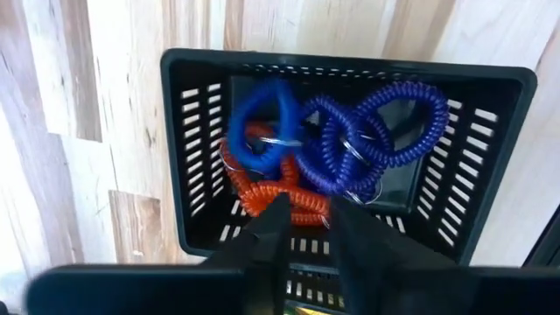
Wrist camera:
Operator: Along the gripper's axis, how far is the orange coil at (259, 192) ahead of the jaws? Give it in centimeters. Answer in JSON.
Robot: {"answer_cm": 5.2}
